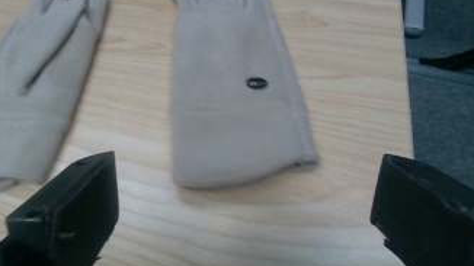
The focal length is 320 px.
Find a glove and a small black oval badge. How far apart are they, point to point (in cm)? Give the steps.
Glove: at (242, 137), depth ≈ 19.4 cm
Small black oval badge: at (258, 83), depth ≈ 21.4 cm
Gap in the image plane ≈ 4.0 cm
Depth gap = 21.4 − 19.4 = 2.0 cm
Total distance = √(gap in the image plane² + depth gap²) = √(4.0² + 2.0²) = 4.5 cm
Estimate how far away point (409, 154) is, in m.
0.192
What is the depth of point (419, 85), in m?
1.072
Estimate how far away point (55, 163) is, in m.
0.197
